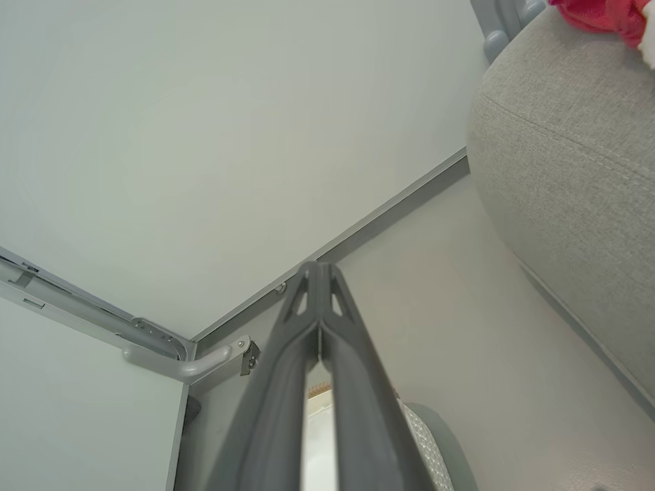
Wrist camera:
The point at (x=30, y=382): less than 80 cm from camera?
Yes
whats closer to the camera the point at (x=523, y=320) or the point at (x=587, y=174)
point at (x=587, y=174)
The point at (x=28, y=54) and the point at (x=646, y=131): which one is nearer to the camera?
point at (x=646, y=131)
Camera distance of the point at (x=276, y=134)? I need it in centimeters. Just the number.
59.5
